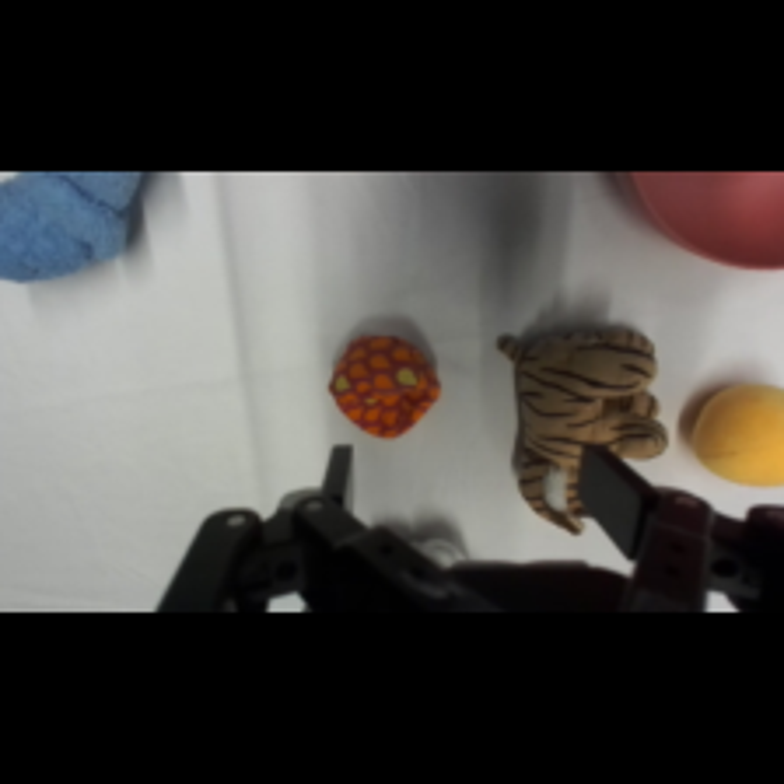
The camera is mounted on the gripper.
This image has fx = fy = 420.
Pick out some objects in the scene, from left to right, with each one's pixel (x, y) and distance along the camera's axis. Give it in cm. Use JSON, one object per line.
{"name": "blue cloth", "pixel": [50, 222], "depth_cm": 24.7}
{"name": "orange patterned ball", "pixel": [386, 386], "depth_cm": 26.8}
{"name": "tiger plush toy", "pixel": [575, 390], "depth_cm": 24.7}
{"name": "red bowl", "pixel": [736, 218], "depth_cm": 25.4}
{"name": "yellow ball", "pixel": [740, 435], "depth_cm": 26.7}

